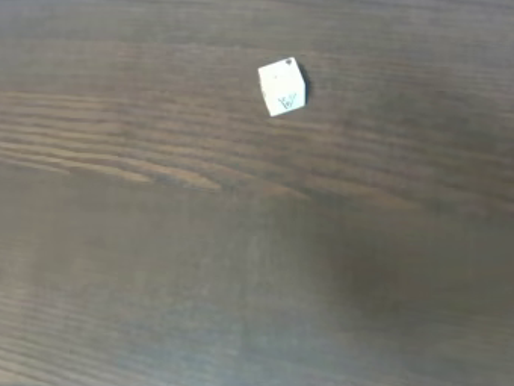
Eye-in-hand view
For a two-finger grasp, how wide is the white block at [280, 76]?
about 33 millimetres
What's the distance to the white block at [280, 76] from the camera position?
about 394 millimetres
